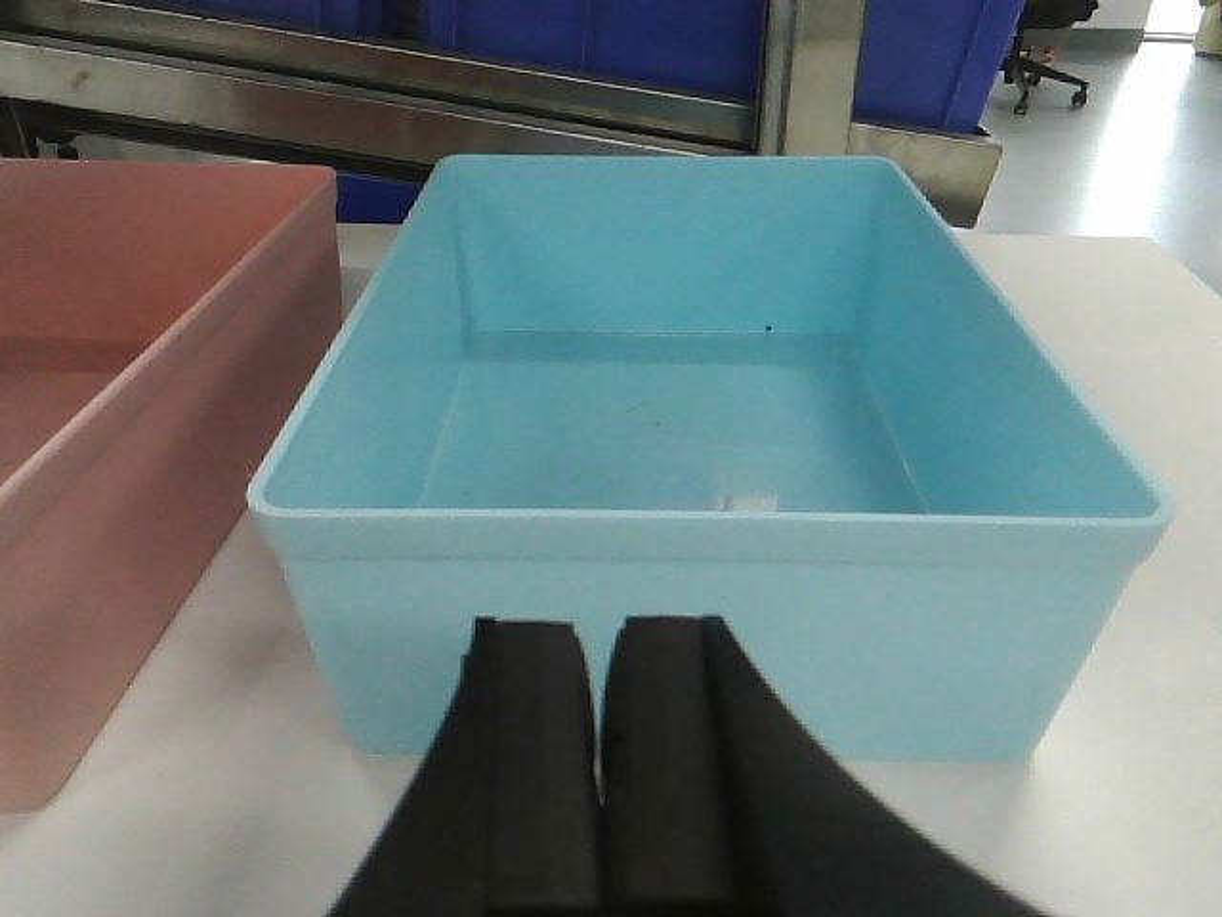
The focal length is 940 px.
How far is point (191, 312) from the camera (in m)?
0.334
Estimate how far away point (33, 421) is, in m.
0.463
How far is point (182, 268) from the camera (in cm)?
48.6
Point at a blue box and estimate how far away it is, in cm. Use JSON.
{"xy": [726, 575], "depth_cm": 25.4}
